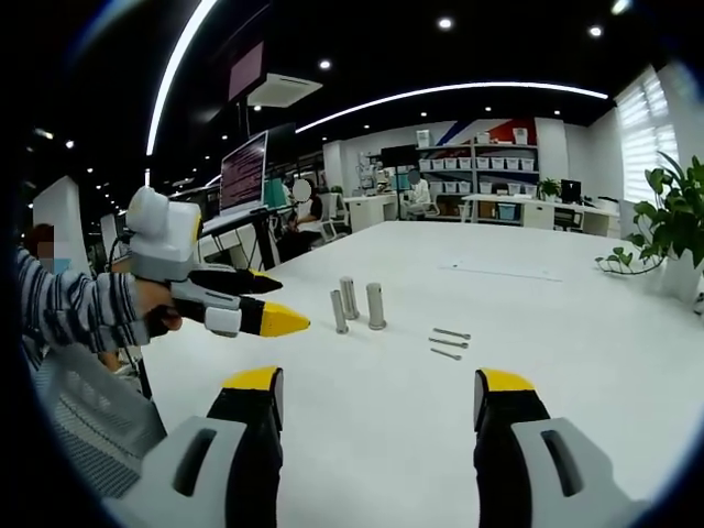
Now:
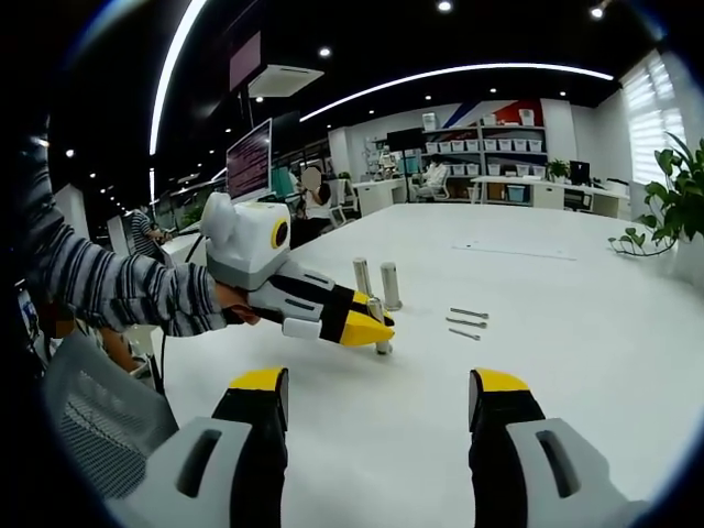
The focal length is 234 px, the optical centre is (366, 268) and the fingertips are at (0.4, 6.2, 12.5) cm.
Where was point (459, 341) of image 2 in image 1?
[441, 361]
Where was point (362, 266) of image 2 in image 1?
[348, 285]
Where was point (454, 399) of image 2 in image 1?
[436, 416]
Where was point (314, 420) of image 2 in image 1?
[306, 430]
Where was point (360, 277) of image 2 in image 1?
[346, 296]
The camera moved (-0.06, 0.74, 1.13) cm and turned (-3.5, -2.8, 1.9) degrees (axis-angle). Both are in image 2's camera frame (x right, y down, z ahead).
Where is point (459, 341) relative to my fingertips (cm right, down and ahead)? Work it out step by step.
In image 1: (441, 361)
Lens distortion: small
Without the rotation = (441, 361) rotated by (3.5, 2.8, -1.9) degrees = (455, 344)
Disparity in x = 455 - 459 = -4 px, too small to triangulate
Depth ≈ 23.7 cm
Right of the camera ≈ 10.3 cm
Down from the camera ≈ 8.1 cm
Offset = (right, down, depth) - fingertips = (10.3, 8.1, 23.7) - (0.4, 6.2, 12.5) = (9.9, 1.9, 11.2) cm
Is that point where the fingertips would close? no
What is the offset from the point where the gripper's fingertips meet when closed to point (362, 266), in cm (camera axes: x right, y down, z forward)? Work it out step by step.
In image 1: (348, 285)
Lens distortion: small
Without the rotation = (348, 285) rotated by (3.5, 2.8, -1.9) degrees = (360, 271)
Disparity in y = 271 - 266 = 5 px, too small to triangulate
Depth ≈ 33.3 cm
Right of the camera = (x - centre x) × depth / focal length = (362 - 366) × 33.3 / 234 = -0.6 cm
Down from the camera = (y - centre y) × depth / focal length = (266 - 268) × 33.3 / 234 = -0.3 cm
Offset = (right, down, depth) - fingertips = (-0.6, -0.3, 33.3) - (0.4, 6.2, 12.5) = (-1.0, -6.5, 20.8) cm
Is that point where the fingertips would close? no
